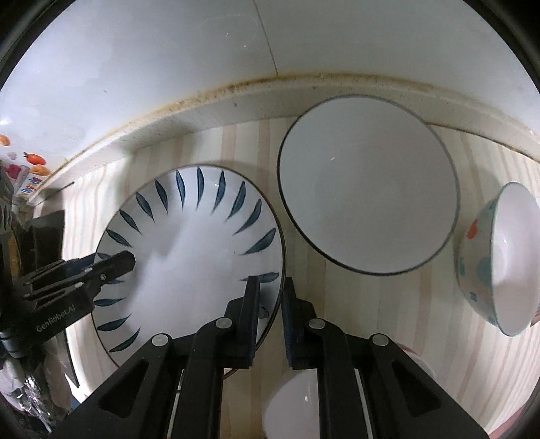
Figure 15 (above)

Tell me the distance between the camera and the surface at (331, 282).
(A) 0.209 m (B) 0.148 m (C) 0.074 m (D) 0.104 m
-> B
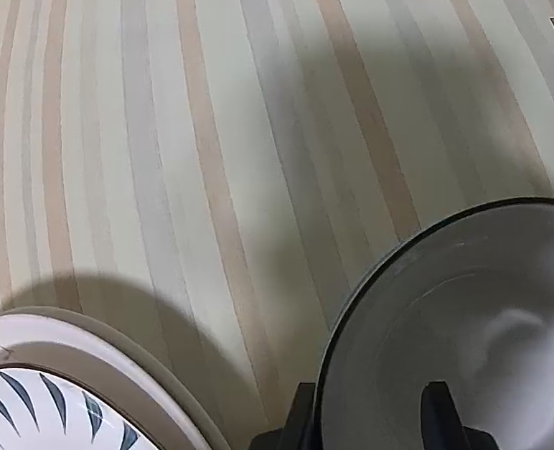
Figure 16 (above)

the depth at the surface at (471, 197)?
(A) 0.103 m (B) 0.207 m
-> B
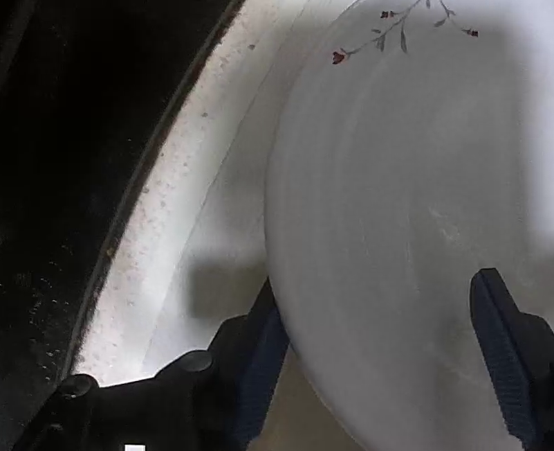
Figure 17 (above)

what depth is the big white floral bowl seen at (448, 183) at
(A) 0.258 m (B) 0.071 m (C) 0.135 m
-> C
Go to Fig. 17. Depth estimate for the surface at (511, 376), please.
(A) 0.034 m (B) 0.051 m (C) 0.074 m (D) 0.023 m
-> C
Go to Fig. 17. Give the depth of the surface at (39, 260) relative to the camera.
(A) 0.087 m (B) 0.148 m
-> B
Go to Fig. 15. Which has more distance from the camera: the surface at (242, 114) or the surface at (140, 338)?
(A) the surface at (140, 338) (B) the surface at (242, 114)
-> B
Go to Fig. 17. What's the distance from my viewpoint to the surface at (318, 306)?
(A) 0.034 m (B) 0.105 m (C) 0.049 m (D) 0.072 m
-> B
